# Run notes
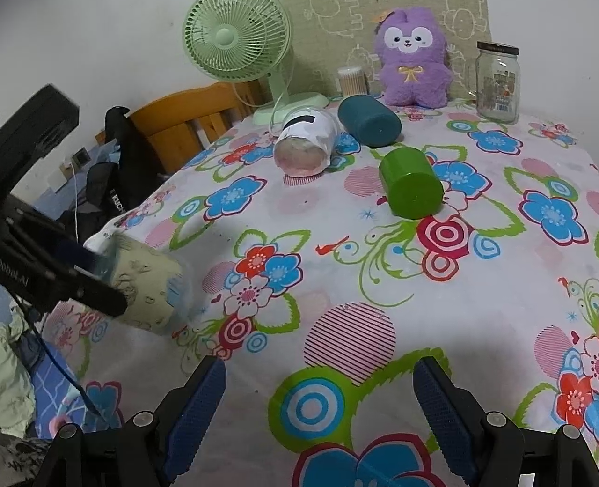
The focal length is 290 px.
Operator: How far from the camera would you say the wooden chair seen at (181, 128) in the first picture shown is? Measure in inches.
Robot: 33.9 inches
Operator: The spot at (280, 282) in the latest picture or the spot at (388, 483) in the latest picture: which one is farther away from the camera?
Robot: the spot at (280, 282) in the latest picture
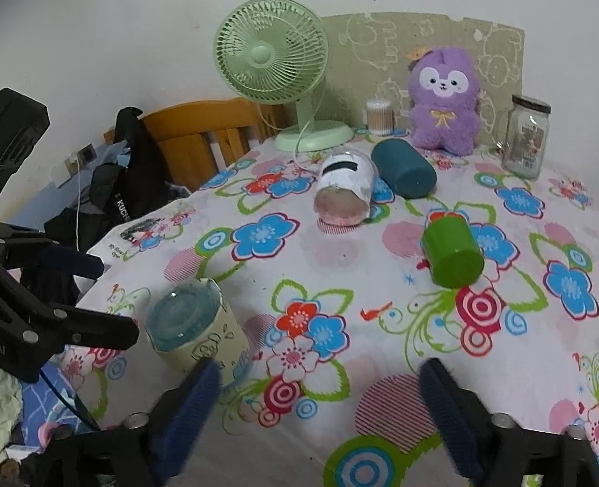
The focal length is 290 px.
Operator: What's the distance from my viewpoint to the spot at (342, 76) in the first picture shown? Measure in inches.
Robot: 21.2 inches
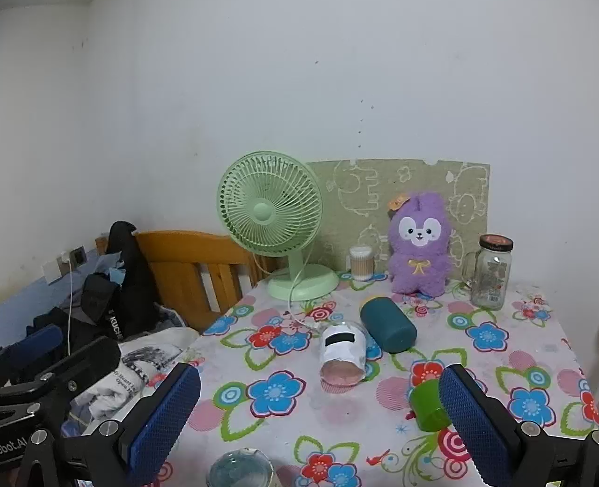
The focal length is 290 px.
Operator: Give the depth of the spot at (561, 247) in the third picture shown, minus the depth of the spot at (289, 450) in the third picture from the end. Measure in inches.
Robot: 14.0 inches
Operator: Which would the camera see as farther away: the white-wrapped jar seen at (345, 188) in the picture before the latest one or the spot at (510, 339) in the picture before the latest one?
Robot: the white-wrapped jar seen at (345, 188) in the picture before the latest one
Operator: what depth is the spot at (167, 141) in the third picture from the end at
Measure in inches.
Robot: 36.4 inches
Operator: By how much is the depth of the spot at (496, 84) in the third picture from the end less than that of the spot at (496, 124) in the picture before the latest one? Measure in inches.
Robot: 5.2 inches
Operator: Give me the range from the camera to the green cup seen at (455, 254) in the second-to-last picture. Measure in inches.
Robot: 8.3 inches
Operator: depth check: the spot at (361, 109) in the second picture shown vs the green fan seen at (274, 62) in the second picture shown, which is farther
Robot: the spot at (361, 109) in the second picture shown
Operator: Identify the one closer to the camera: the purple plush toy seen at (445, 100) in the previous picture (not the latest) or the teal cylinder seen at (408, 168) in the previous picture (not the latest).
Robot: the teal cylinder
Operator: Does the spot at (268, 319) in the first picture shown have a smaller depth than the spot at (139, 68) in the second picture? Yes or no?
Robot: yes
